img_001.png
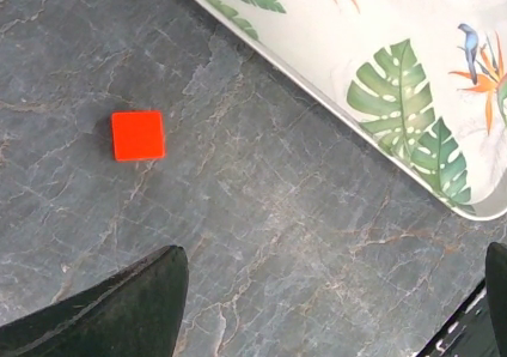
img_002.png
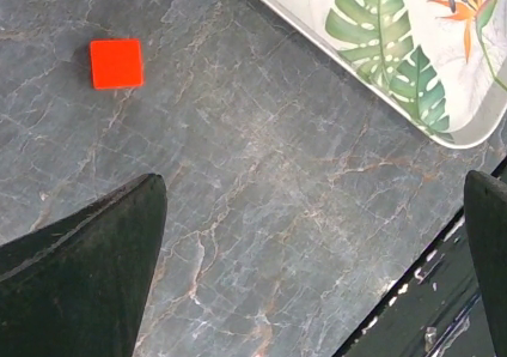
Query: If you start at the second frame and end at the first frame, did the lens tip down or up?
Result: up
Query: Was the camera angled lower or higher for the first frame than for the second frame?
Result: higher
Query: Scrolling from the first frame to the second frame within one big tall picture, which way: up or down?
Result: down
